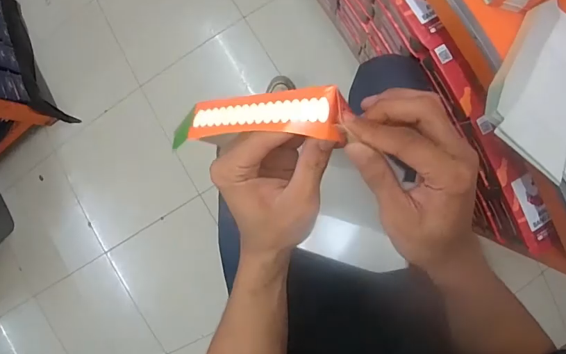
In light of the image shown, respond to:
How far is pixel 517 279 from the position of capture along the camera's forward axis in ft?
4.207

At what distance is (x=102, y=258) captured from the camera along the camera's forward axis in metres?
1.366

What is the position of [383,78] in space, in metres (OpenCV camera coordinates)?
(0.162, -0.156, 0.662)

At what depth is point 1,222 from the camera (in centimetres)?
139.6

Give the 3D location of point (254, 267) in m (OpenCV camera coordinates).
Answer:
(-0.022, 0.071, 0.329)

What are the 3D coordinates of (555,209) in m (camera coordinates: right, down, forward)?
(0.353, 0.049, 0.471)

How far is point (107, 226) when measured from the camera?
1320mm

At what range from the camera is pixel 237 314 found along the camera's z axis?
1.146ft

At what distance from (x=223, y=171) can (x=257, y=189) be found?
0.028 m

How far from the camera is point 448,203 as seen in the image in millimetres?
258

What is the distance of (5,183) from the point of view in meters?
1.393

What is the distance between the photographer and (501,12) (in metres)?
0.424

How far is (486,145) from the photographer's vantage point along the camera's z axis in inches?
22.49
